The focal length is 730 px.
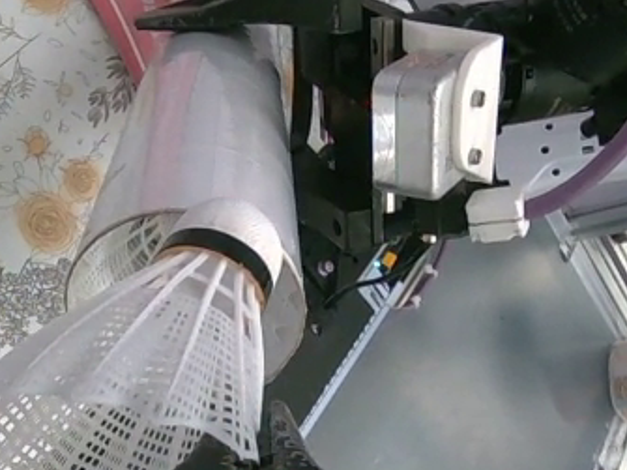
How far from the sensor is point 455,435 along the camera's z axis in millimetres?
719

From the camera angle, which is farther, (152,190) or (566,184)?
(566,184)

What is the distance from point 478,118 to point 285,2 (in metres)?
0.095

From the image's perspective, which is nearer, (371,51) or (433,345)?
(371,51)

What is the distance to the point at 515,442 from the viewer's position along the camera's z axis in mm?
784

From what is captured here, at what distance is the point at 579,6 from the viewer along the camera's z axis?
28.3 cm

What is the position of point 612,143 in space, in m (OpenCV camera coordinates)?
(0.098, -0.029, 0.251)

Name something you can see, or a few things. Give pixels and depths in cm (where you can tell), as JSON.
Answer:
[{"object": "tube", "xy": [203, 145], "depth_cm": 25.0}, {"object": "shuttlecock", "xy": [131, 367]}]

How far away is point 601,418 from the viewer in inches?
36.06

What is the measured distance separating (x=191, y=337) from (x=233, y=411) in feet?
0.056

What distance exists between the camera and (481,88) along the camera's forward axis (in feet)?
0.823

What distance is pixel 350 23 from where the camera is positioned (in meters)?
0.281

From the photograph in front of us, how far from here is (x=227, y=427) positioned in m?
0.116

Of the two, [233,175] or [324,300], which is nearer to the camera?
[233,175]

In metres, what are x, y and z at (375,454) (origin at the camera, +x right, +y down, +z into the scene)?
(0.055, 0.196, 0.639)

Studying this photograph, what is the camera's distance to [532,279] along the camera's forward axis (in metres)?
0.870

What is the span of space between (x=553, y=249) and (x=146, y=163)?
75.9 centimetres

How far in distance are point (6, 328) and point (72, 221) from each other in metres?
0.088
